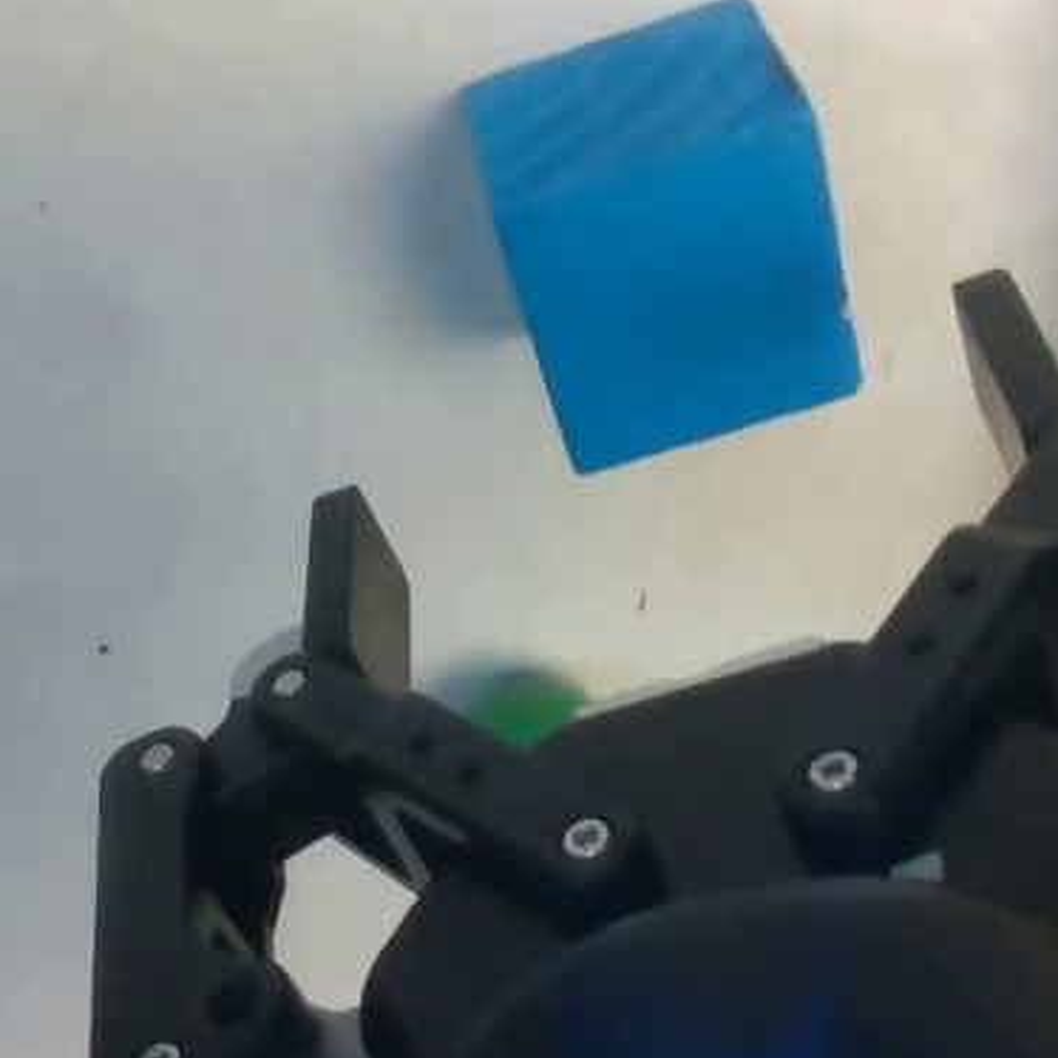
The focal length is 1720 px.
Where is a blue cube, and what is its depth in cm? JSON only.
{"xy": [665, 231], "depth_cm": 25.8}
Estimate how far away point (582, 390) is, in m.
0.274
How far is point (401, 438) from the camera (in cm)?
33.5
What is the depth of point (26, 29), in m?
0.282
